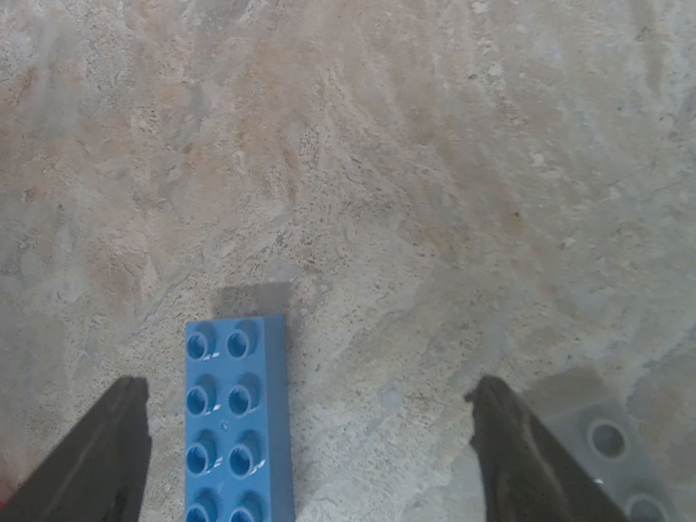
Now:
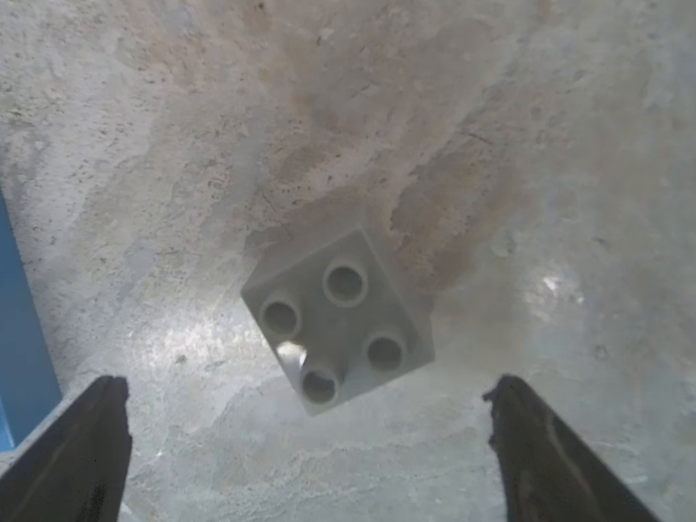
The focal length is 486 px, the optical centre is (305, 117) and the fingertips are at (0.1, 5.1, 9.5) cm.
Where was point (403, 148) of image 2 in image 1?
[636, 342]
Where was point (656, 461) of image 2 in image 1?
out of view
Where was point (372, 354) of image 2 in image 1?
[634, 513]
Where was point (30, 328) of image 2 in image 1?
[286, 442]
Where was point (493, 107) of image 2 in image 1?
out of view
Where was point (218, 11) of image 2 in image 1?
[482, 212]
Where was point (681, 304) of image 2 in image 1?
out of view
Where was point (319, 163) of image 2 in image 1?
[560, 342]
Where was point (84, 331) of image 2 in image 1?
[328, 457]
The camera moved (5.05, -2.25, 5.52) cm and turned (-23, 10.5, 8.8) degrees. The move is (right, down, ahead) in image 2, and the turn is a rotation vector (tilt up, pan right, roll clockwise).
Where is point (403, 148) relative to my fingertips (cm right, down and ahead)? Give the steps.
Same point in image 1: (636, 342)
Lens distortion: small
With the camera's turn undone = (636, 342) rotated by (23, -10.5, -8.8) degrees = (512, 85)
Parallax in x = 512 - 403 = 109 px
Pixels from centre = 512 - 305 = 207 px
Depth = (focal length * move right - pixels from centre * move ahead) / parallax = (486 * 5.05 - 207 * 5.52) / 109 = (2454.3 - 1142.64) / 109 = 1311.66 / 109 = 12.0 cm
Right of the camera = (x - centre x) * depth / focal length = (403 - 305) * 12.0 / 486 = 2.4 cm
Down from the camera = (y - centre y) * depth / focal length = (148 - 117) * 12.0 / 486 = 0.8 cm
From the fingertips = (right, down, depth) - fingertips = (2.4, 0.8, 12.0) - (0.1, 5.1, 9.5) = (2.3, -4.3, 2.5) cm
Between the fingers? no
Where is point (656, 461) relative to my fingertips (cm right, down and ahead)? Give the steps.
Same point in image 1: out of view, so can't triangulate
Estimated depth ≈ 11.5 cm
Right of the camera ≈ 8.4 cm
Down from the camera ≈ 7.6 cm
From the fingertips = (right, down, depth) - fingertips = (8.4, 7.6, 11.5) - (0.1, 5.1, 9.5) = (8.3, 2.5, 2.0) cm
Between the fingers? no
